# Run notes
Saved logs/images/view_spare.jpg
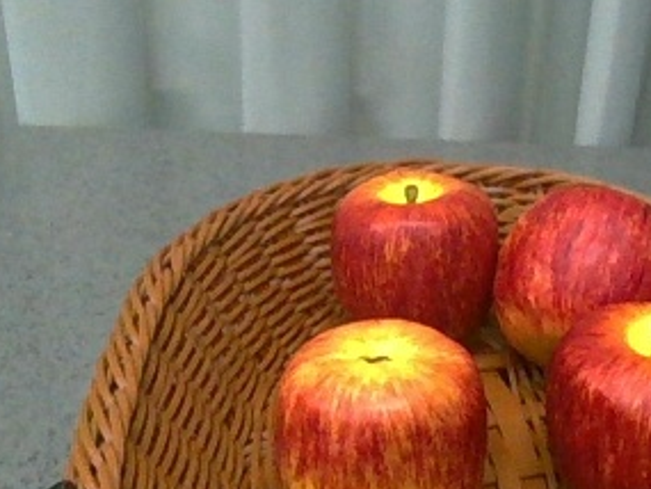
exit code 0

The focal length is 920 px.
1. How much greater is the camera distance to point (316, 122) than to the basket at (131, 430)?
By about 41.1 cm.
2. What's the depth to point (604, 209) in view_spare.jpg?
Maybe 32.5 cm.
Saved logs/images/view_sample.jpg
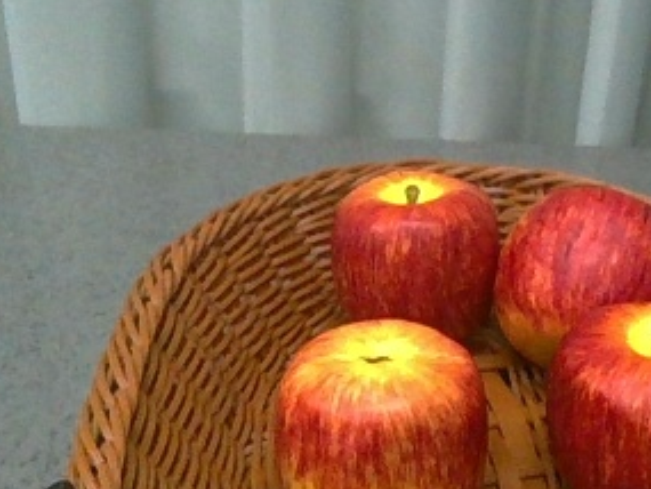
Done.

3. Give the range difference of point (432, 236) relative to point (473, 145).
Close to -32.1 cm.
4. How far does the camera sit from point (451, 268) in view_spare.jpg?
Estimated at 33.9 cm.
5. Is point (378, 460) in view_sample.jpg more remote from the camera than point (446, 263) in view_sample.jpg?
nope
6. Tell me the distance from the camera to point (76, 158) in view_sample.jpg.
62.0 cm or so.
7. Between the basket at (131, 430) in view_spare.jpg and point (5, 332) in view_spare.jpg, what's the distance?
About 18.8 cm.
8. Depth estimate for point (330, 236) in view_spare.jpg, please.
It's about 40.2 cm away.
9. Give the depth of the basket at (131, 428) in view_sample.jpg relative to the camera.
Roughly 25.7 cm from the viewpoint.
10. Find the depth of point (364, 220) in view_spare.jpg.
Approximately 34.9 cm.
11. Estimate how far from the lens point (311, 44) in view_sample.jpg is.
It's about 64.0 cm away.
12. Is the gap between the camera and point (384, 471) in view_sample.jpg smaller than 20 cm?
nope
